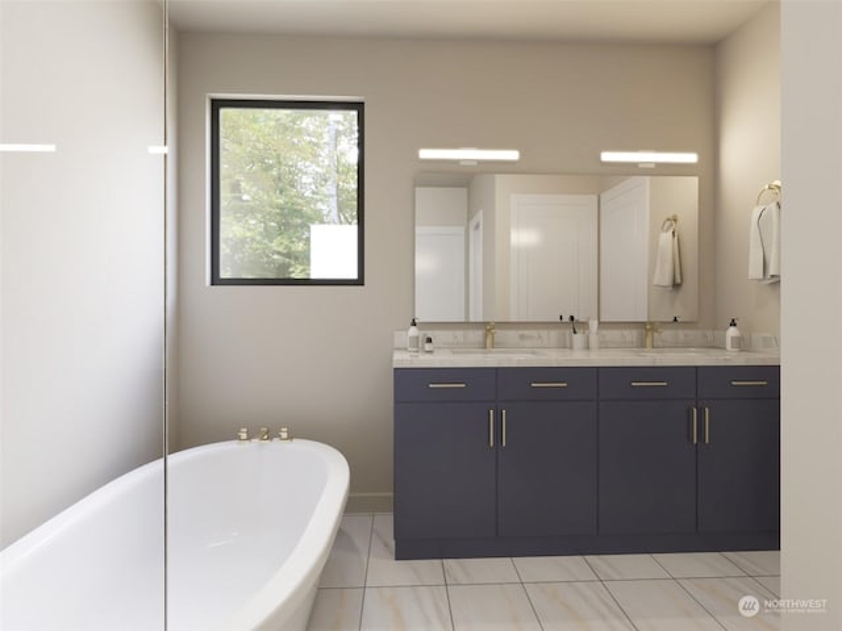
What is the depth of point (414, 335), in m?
2.65
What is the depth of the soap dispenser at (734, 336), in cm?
262.5
